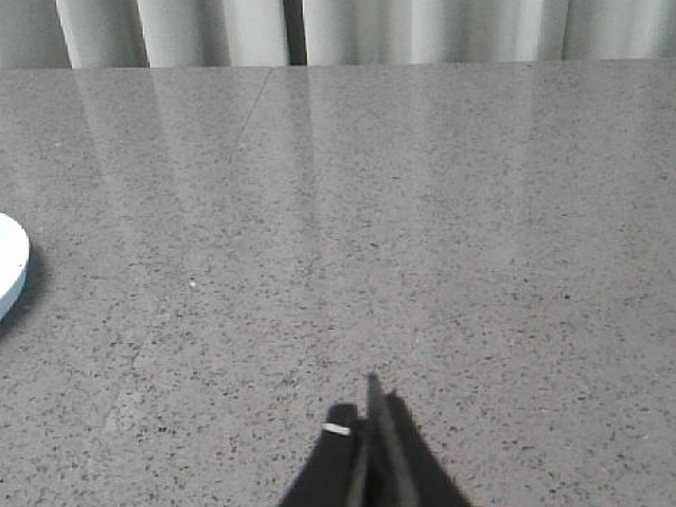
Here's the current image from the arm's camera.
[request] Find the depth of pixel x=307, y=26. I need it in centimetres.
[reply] 76.3 centimetres
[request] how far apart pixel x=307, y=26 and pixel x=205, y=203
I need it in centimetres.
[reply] 32.6 centimetres
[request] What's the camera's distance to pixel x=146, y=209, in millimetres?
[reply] 517 millimetres
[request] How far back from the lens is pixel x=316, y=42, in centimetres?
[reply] 77.0 centimetres
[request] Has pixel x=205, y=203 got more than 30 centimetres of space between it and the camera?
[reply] yes
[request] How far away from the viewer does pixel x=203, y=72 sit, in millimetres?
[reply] 761 millimetres
